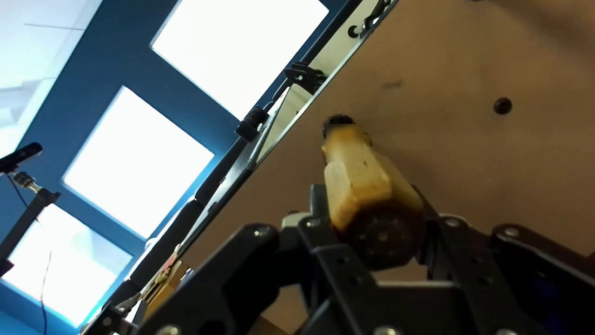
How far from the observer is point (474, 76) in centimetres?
27.5

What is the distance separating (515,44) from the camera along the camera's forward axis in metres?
0.267

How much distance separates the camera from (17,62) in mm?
3478

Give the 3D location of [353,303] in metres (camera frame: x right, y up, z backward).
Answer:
(0.012, -0.031, -0.078)

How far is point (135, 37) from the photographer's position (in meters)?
3.995

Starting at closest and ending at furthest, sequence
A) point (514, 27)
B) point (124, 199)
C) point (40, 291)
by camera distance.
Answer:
point (514, 27)
point (124, 199)
point (40, 291)

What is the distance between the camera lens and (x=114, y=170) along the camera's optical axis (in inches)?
180.40

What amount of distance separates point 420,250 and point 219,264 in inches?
3.15

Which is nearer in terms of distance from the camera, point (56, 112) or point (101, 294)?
point (56, 112)

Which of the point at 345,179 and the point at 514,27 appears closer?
the point at 345,179

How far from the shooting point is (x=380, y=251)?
123 mm

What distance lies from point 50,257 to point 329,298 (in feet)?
20.328

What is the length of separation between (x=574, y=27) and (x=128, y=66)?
4.591 metres

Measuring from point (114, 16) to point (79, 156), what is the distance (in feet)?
6.118

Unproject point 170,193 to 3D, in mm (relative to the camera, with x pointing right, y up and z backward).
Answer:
(-1773, -335, -4675)

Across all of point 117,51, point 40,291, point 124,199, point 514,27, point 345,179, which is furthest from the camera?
point 40,291

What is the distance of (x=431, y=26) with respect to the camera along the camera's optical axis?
0.263 meters

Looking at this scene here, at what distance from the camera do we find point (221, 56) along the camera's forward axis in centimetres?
402.2

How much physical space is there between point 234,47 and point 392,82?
13.249ft

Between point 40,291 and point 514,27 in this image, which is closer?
point 514,27

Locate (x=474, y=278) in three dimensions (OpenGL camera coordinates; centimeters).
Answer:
(4.6, -2.9, -8.9)

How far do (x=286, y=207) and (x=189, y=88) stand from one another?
13.799 feet

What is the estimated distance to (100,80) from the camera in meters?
4.155
